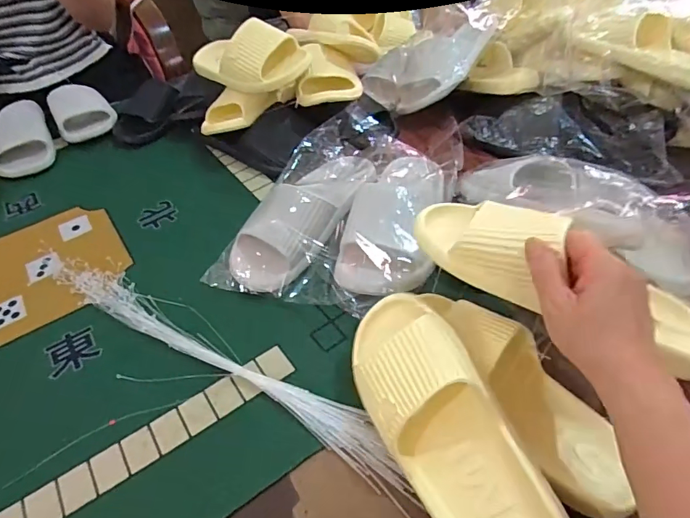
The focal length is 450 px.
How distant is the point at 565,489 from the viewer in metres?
0.38

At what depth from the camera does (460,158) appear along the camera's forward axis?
2.175 ft

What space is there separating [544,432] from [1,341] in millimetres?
613

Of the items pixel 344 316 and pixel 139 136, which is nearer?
pixel 344 316

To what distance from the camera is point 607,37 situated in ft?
2.25

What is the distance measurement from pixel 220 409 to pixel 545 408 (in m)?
0.30

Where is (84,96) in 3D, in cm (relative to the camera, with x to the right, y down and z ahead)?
(-53.2, -33.0, 87.7)

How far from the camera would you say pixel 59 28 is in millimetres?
1000

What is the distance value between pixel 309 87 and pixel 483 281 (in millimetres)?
479

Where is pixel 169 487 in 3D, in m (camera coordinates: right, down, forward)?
(-0.164, 0.213, 0.411)

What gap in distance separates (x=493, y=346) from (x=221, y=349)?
0.932 feet

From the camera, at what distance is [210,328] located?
525 mm

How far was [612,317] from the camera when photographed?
318 millimetres

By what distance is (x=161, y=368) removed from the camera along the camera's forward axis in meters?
0.49

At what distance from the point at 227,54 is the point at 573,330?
62.8 centimetres

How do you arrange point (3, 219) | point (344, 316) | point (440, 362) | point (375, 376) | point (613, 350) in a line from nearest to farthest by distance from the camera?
point (613, 350)
point (440, 362)
point (375, 376)
point (344, 316)
point (3, 219)

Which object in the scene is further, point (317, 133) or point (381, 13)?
point (381, 13)

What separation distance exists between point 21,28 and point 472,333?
1.19 m

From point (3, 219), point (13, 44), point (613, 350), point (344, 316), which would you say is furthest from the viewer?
point (13, 44)

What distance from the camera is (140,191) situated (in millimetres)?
809

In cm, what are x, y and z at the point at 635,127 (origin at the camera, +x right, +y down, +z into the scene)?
(41.5, -18.9, 69.5)

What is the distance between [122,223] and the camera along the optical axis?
0.67 m

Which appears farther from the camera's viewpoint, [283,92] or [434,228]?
[283,92]
